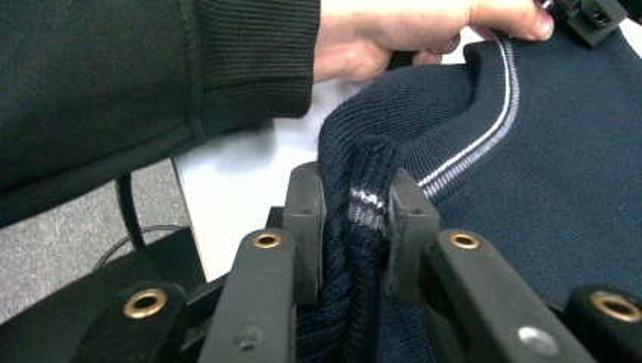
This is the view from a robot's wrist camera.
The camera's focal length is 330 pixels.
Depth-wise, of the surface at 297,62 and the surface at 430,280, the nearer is the surface at 430,280.
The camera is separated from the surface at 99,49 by 11 centimeters.
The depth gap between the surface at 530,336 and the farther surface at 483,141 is 12 centimeters.
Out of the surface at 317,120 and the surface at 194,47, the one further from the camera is the surface at 317,120.
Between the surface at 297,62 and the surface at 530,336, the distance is 14 centimeters.
